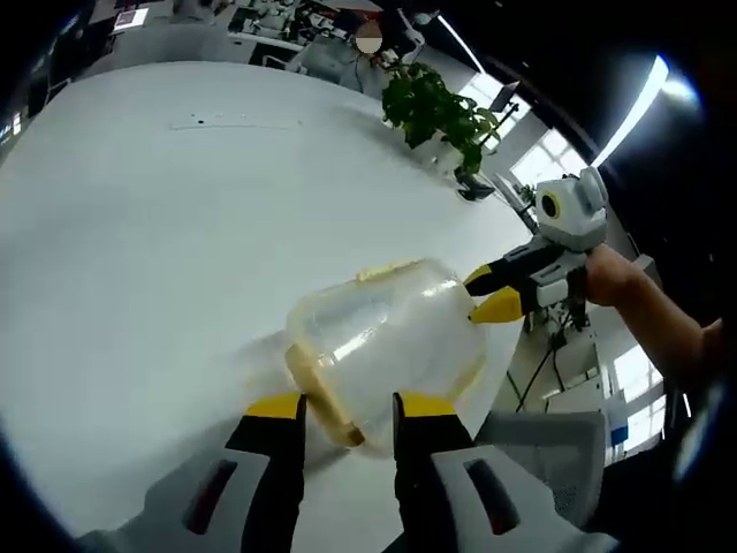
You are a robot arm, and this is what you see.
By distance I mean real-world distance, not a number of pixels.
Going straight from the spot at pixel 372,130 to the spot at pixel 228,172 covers 518 mm.
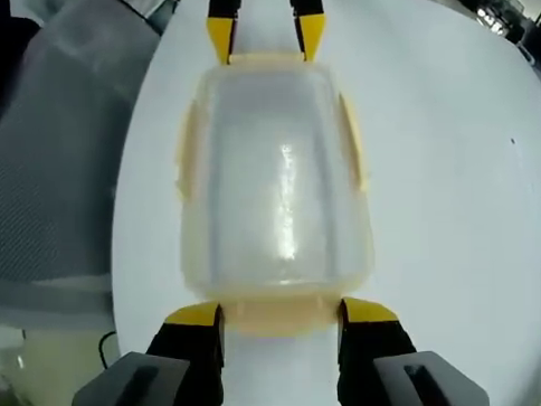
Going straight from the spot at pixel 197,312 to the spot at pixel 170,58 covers 338 mm.
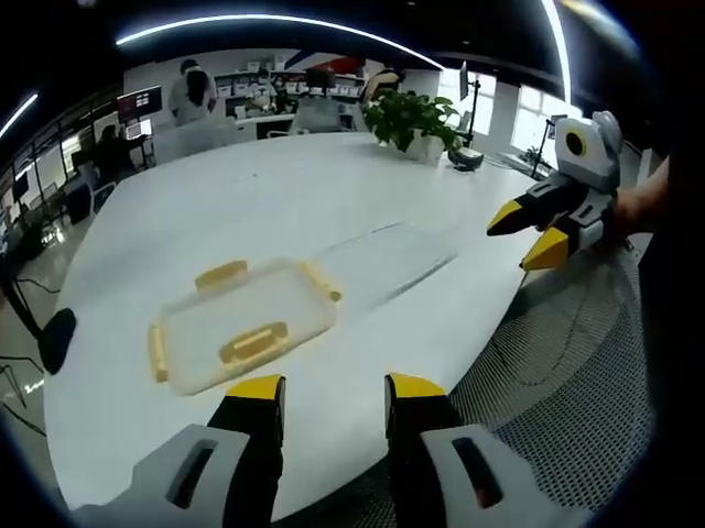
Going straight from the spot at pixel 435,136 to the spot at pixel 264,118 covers 2744 mm.
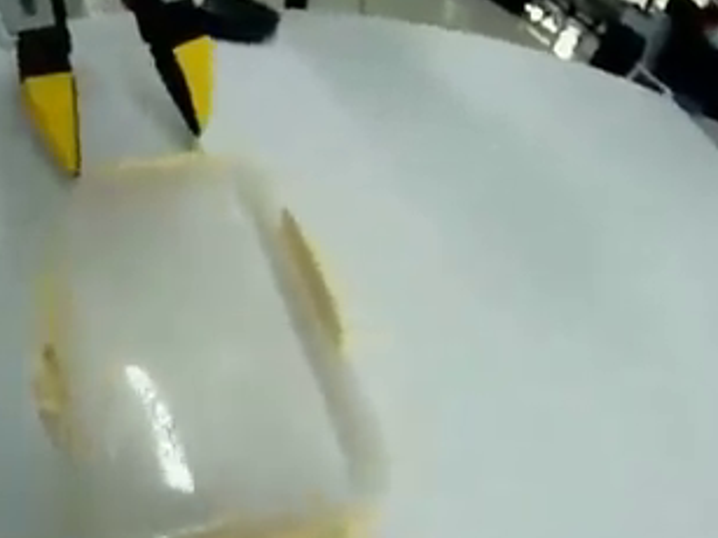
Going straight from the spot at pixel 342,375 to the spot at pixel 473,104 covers 302 mm.
